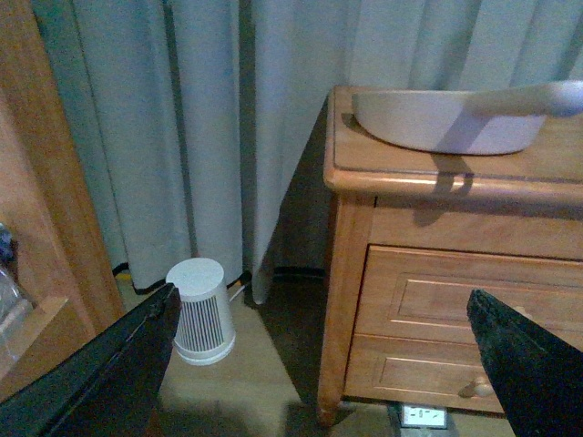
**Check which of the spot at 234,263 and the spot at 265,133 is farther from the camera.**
the spot at 234,263

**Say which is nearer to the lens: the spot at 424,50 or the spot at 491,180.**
the spot at 491,180

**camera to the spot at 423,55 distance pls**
61.4 cm

